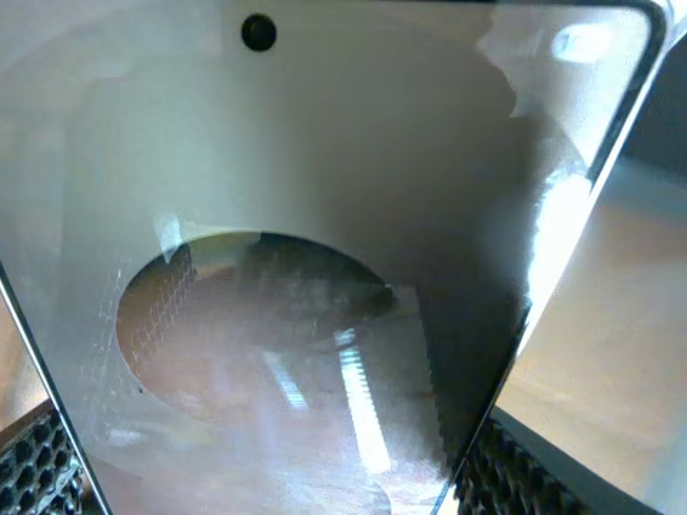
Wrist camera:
the phone vert. offset from the gripper axis, wrist cam = up 5 centimetres
